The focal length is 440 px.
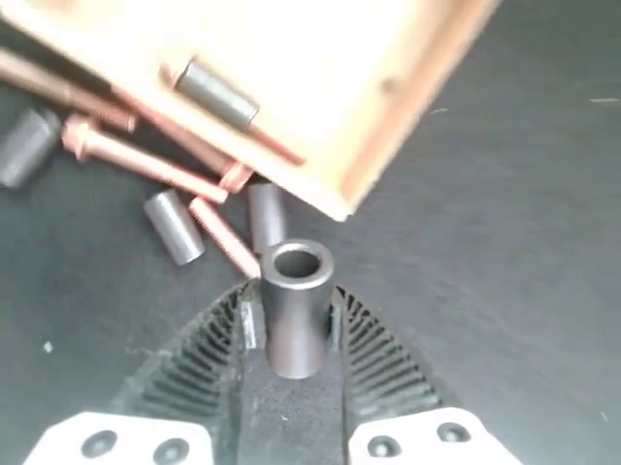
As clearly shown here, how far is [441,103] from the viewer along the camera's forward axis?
0.228 metres

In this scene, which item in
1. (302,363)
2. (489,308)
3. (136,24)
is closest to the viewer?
(302,363)

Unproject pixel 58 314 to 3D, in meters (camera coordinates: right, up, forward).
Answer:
(-0.130, -0.046, 0.233)

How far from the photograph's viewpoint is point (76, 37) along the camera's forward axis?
6.53 inches

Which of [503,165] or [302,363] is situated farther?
[503,165]

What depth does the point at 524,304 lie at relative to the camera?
0.851 feet

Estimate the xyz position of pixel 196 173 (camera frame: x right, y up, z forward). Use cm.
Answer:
(-5.4, 2.6, 21.9)

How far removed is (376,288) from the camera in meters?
0.248

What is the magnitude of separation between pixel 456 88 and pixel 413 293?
11.3cm

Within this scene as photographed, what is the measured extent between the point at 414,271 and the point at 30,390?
22.1 cm

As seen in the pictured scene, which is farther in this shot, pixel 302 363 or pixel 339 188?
pixel 339 188

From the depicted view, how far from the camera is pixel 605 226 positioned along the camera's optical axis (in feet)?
0.829

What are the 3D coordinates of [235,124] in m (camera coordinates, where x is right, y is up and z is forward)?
(-0.033, 0.048, 0.208)

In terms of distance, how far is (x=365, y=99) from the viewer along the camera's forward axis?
224mm

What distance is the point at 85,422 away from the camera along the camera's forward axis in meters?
0.075

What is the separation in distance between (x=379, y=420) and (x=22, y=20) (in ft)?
0.589

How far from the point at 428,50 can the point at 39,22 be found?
0.170m

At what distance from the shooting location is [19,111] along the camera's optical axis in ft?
0.688

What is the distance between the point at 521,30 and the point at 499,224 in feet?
0.330

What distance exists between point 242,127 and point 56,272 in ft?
0.403

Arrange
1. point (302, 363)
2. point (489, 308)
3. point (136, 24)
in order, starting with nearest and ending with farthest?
1. point (302, 363)
2. point (136, 24)
3. point (489, 308)

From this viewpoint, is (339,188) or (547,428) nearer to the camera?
(339,188)

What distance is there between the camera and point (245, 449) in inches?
10.25
